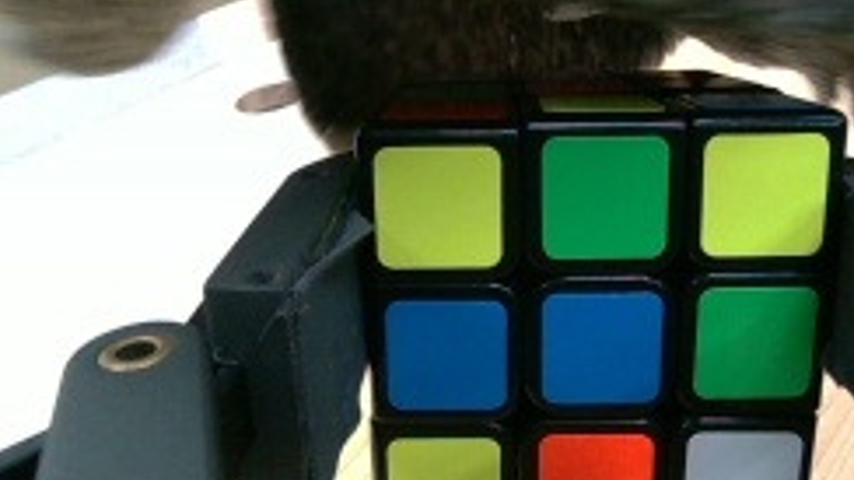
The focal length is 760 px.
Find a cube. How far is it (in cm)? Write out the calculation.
Position in the image: (600, 341)
Endpoints: (365, 304), (827, 304)
Span in the image = 827 - 365 = 462 px
True span ~ 5.7 cm
Depth = focal length * true span / span in the image = 760 * 5.7 / 462 = 9.4 cm
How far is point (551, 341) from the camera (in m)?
0.095
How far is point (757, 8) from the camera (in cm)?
8.4
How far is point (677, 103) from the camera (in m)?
0.093
